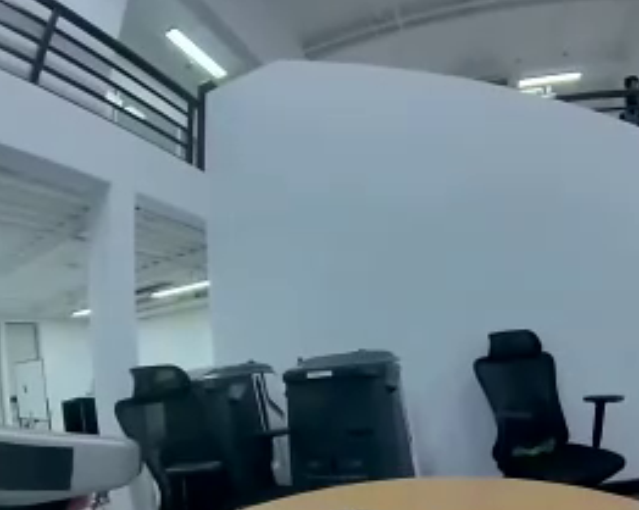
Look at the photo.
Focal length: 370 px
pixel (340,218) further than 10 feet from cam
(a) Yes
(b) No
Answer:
(b)
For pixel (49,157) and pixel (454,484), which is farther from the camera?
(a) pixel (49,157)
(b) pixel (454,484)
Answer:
(a)
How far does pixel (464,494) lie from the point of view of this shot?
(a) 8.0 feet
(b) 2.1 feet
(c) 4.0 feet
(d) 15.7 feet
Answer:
(b)
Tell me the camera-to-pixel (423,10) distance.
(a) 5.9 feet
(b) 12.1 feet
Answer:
(b)
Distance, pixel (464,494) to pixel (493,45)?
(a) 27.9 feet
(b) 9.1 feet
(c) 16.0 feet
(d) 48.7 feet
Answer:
(c)
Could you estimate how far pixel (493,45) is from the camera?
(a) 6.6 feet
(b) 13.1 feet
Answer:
(b)
